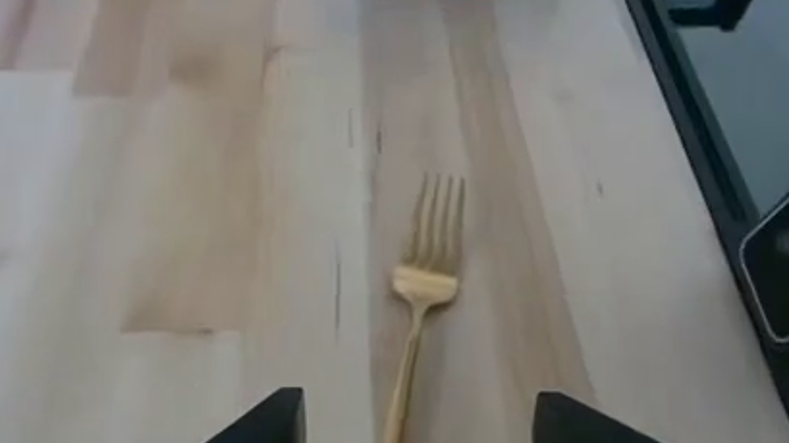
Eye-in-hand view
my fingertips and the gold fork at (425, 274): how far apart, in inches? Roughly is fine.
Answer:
About 5 inches from the gold fork at (425, 274).
